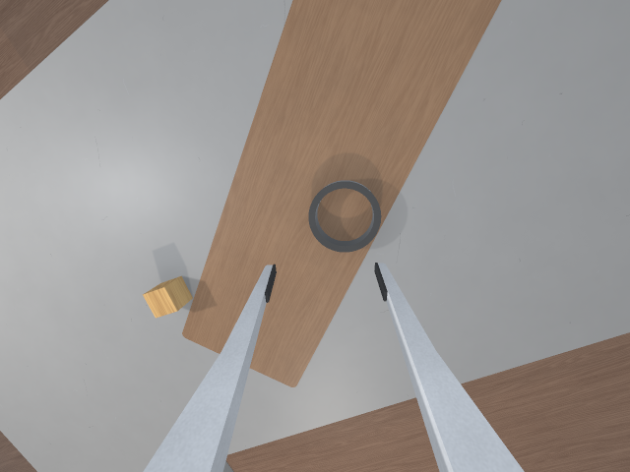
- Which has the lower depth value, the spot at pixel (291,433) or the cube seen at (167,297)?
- That's the cube seen at (167,297).
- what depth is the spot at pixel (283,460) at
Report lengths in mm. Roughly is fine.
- 1340 millimeters or so.
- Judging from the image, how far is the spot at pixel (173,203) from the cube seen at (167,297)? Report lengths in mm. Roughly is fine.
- Just about 140 millimeters.
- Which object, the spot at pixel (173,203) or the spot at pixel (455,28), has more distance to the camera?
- The more distant is the spot at pixel (173,203).
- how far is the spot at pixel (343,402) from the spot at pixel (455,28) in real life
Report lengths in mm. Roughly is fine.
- Looks like 549 millimeters.
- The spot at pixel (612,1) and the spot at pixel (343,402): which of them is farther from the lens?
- That would be the spot at pixel (343,402).
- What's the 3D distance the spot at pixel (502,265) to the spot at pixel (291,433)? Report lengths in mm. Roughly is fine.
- roughly 451 millimeters
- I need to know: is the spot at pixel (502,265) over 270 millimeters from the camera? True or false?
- True.
